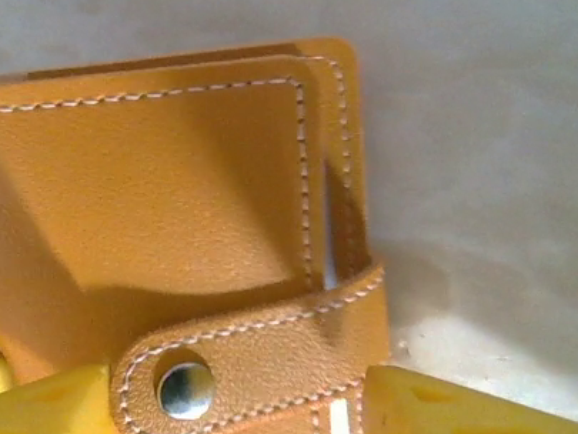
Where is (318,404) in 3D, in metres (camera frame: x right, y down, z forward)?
(0.005, 0.032, 0.100)

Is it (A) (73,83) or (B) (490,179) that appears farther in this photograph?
(B) (490,179)

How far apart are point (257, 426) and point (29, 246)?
0.161ft

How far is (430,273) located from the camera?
0.113 metres

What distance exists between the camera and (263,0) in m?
0.116

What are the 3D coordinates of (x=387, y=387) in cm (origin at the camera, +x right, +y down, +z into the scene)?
(1.4, 2.5, 8.5)

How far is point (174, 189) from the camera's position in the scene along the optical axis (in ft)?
0.287

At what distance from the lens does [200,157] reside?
3.43 inches

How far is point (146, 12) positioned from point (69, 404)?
9.2 centimetres

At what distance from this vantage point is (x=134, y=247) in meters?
0.089

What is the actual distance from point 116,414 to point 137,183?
0.121 ft

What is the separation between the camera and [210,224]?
9.0 centimetres

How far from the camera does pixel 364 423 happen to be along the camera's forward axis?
99 mm

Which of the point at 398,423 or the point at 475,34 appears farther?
the point at 475,34

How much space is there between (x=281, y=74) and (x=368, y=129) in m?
0.031

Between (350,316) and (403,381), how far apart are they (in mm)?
17

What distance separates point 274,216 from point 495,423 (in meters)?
0.043

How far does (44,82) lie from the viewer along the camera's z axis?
8.0cm

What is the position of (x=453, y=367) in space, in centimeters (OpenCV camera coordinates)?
(3.2, 3.0, 11.6)

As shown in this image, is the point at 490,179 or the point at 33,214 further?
the point at 490,179

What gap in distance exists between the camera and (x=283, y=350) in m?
0.096
